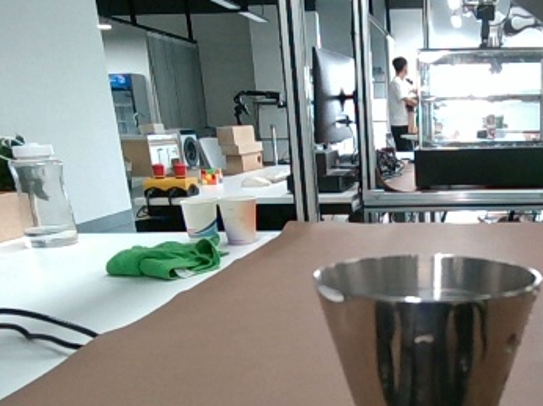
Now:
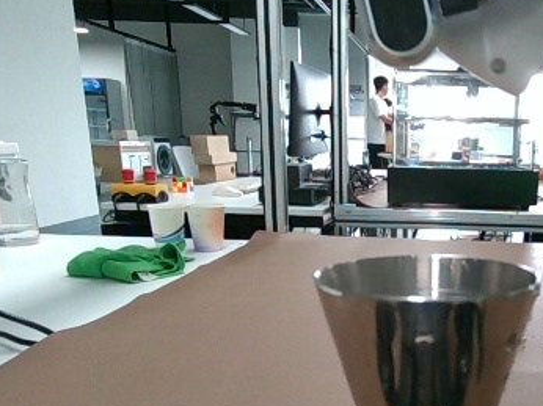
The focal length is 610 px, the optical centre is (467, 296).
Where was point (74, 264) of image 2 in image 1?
[113, 263]
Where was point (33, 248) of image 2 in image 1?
[73, 248]
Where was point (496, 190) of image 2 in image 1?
[524, 168]
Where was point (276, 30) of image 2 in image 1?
[299, 17]
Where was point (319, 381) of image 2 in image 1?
hidden
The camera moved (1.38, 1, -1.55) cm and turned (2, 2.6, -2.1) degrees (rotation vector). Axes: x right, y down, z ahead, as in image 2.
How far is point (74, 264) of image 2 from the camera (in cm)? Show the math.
In image 1: (113, 263)
Lens distortion: small
Corrected for the turn = (113, 263) rotated by (-2, -2.6, 2.1) degrees = (77, 270)
Parallax in y = 270 - 264 = 6 px, too small to triangulate
Depth: about 93.9 cm
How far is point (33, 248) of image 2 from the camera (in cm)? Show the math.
In image 1: (73, 248)
Lens distortion: too large to triangulate
Depth: about 114.4 cm
